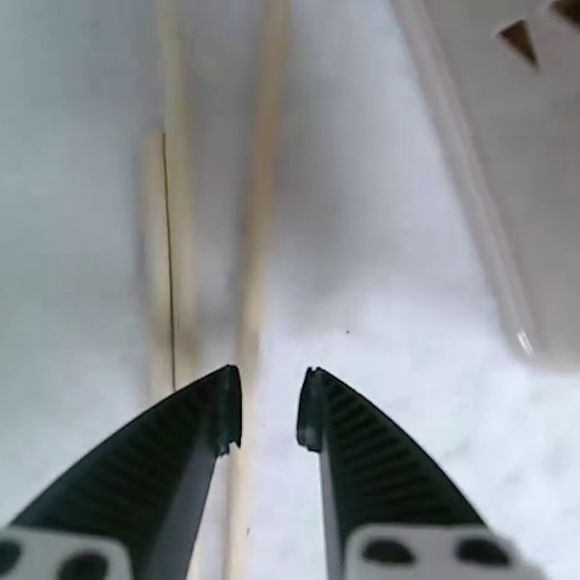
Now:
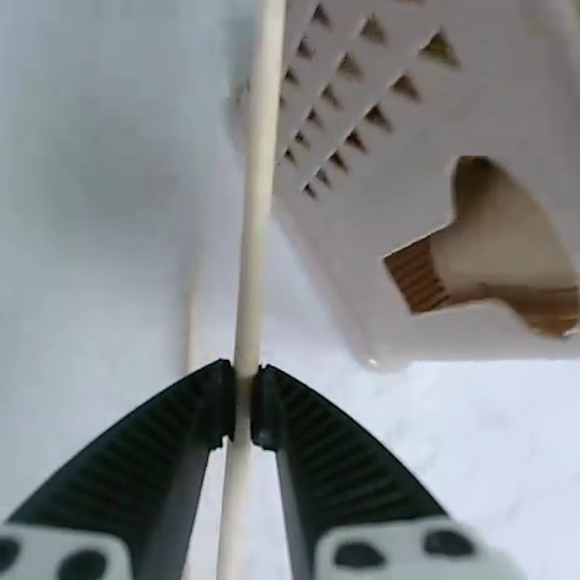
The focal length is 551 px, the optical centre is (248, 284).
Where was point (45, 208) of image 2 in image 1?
[28, 50]
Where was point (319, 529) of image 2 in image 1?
on the gripper
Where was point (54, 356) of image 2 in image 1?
[33, 307]
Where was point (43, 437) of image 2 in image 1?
[12, 423]
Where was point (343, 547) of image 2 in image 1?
on the gripper
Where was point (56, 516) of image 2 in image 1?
on the gripper
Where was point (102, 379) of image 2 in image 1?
[106, 352]
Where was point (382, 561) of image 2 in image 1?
on the gripper
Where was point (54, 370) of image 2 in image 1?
[32, 328]
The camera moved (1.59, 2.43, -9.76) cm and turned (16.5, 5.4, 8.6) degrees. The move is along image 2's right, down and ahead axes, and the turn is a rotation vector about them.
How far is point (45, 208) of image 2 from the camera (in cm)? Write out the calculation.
Same point in image 1: (28, 50)
Lens distortion: small
Corrected for the turn = (28, 50) rotated by (-16.5, -5.4, -8.6) degrees = (-38, 252)
Parallax in x = -38 - 45 = -83 px
Pixels from centre = -38 - 248 = -286 px
Depth = (focal length * move right - pixels from centre * move ahead) / parallax = (551 * 1.59 - (-286) * (-9.76)) / (-83) = (876.09 - 2791.36) / (-83) = -1915.27 / (-83) = 23.1 cm
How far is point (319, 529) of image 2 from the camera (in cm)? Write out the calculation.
Same point in image 1: it moves with the camera, so can't triangulate
Depth: about 8.4 cm
